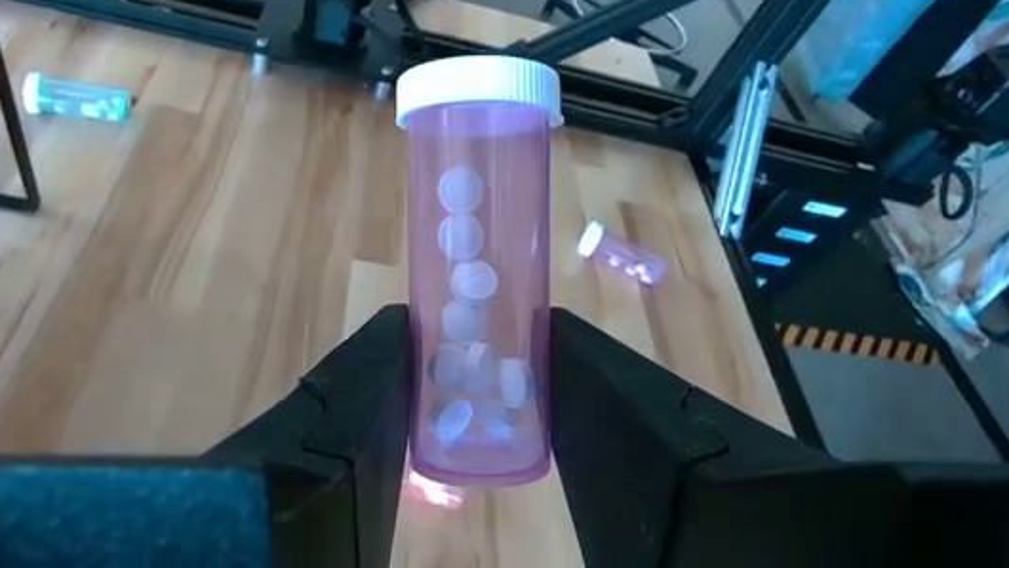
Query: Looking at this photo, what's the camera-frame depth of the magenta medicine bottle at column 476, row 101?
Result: 9.5 centimeters.
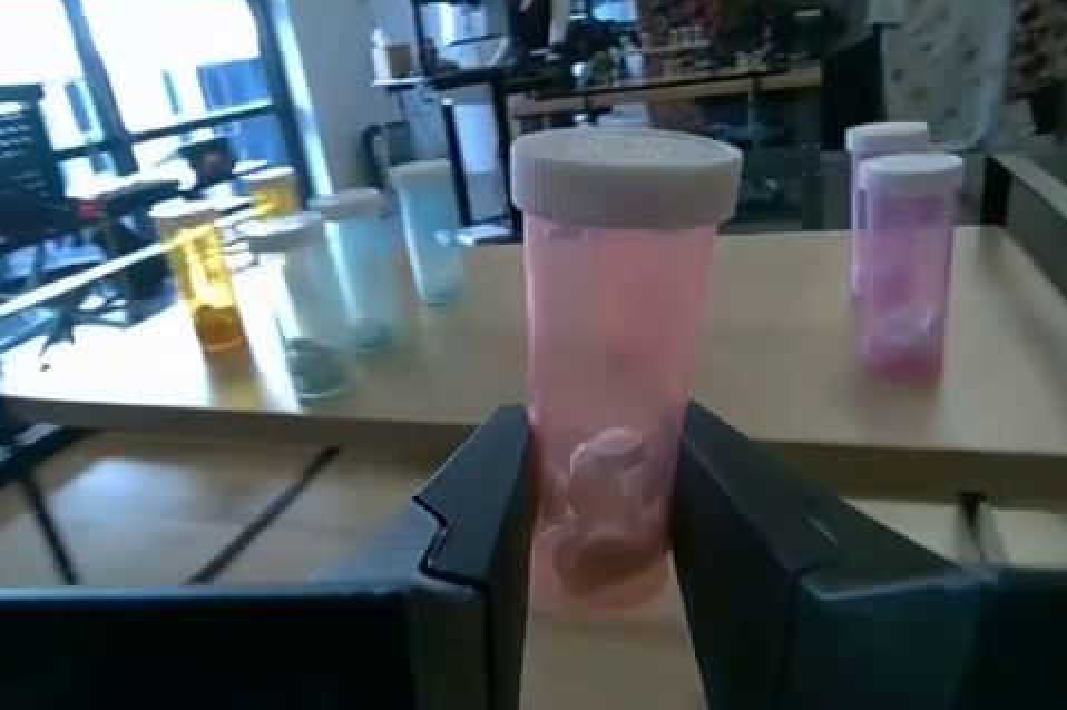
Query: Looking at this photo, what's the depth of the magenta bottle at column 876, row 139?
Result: 24.9 centimeters.
